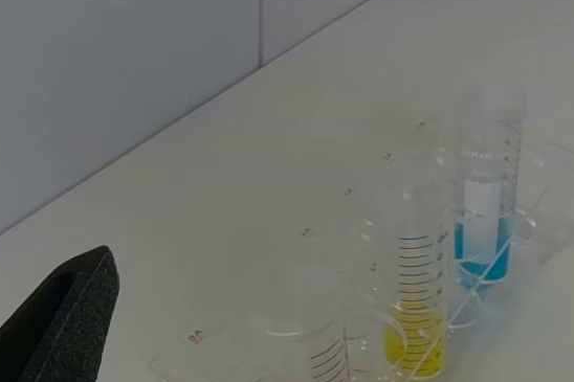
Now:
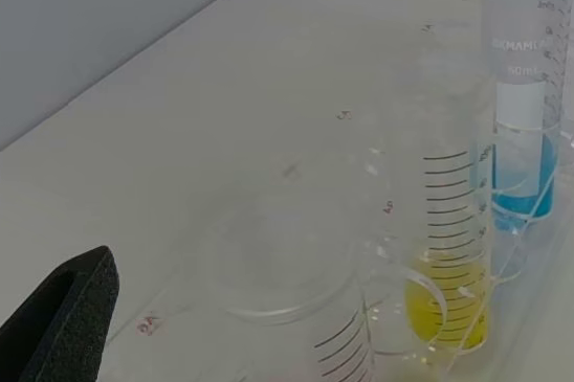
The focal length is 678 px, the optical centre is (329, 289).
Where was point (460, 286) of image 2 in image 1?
[420, 328]
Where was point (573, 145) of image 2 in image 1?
[532, 224]
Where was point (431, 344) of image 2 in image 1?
[397, 370]
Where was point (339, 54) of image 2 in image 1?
[354, 127]
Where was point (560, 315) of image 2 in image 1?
[507, 357]
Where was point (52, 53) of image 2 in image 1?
[122, 111]
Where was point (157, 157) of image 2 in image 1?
[199, 202]
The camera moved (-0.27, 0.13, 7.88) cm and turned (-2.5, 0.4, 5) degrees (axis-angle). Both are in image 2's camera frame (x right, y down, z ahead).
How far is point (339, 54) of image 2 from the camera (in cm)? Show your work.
Match in image 1: (354, 127)
Lens distortion: small
Corrected for the turn = (354, 127) rotated by (2.5, -0.4, -5) degrees = (334, 94)
Parallax in y = 94 - 54 = 40 px
Pixels from centre = 94 - 289 = -195 px
Depth = (focal length × move down - pixels from centre × move ahead) / parallax = (678 × 0.13 - (-195) × 7.88) / 40 = (88.14 - (-1536.6)) / 40 = 1624.74 / 40 = 40.6 cm
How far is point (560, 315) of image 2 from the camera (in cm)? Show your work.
Match in image 1: (507, 357)
Lens distortion: small
Corrected for the turn = (507, 357) rotated by (2.5, -0.4, -5) degrees = (505, 312)
Parallax in x = 505 - 560 = -55 px
Pixels from centre = 505 - 329 = 176 px
Depth = (focal length × move right - pixels from centre × move ahead) / parallax = (678 × (-0.27) - 176 × 7.88) / (-55) = (-183.06 - 1386.88) / (-55) = -1569.94 / (-55) = 28.5 cm
